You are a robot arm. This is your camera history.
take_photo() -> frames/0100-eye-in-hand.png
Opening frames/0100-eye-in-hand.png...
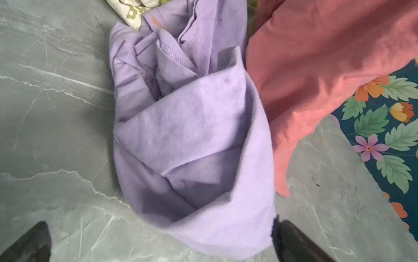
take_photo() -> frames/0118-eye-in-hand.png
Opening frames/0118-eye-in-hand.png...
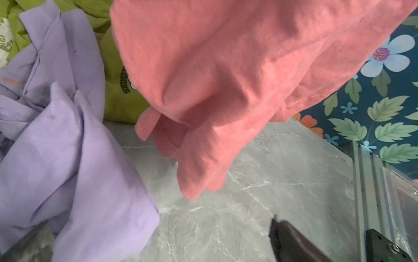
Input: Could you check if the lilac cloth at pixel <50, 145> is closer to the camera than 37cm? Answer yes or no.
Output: yes
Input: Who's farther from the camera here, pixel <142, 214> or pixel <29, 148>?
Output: pixel <142, 214>
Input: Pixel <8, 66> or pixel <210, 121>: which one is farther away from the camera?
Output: pixel <8, 66>
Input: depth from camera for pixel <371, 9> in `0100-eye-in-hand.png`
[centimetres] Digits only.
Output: 22.4
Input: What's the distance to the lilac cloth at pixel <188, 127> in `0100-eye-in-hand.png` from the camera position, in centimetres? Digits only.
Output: 19.3
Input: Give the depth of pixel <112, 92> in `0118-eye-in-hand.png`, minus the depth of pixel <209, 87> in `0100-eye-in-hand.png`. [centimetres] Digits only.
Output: 12.1
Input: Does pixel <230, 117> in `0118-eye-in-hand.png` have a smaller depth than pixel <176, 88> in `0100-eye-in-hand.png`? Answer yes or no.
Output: yes
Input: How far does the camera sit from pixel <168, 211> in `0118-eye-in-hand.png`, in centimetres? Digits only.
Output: 30.9
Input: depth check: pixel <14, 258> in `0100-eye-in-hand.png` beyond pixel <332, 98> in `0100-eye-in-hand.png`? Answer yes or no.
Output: no
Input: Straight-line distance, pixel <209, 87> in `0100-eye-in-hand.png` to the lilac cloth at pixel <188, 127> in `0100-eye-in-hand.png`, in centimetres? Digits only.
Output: 3.7
